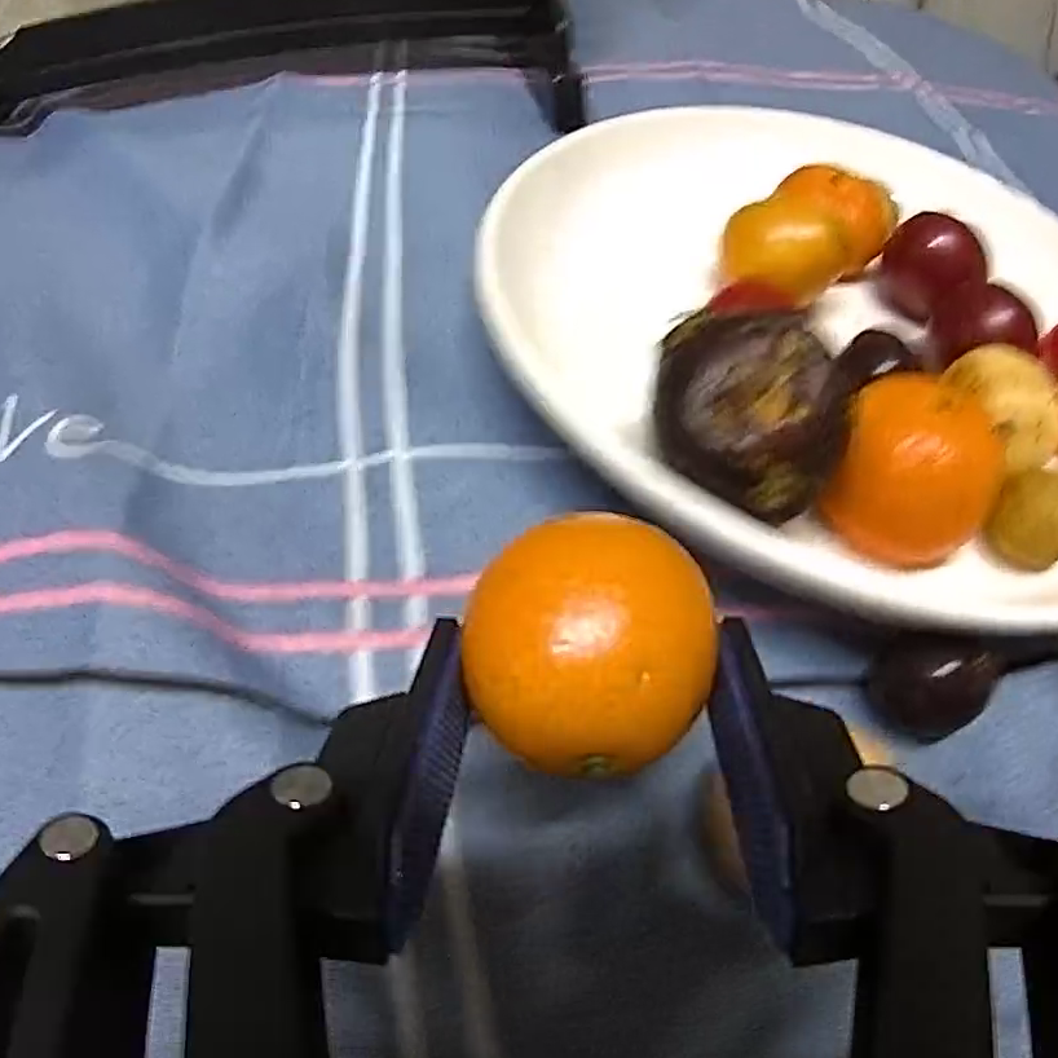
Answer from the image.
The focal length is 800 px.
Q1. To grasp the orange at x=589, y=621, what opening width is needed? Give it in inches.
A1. approximately 1.4in

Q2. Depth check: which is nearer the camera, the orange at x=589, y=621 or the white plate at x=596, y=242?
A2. the orange

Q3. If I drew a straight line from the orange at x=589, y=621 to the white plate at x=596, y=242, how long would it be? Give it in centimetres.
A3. approximately 18.7cm

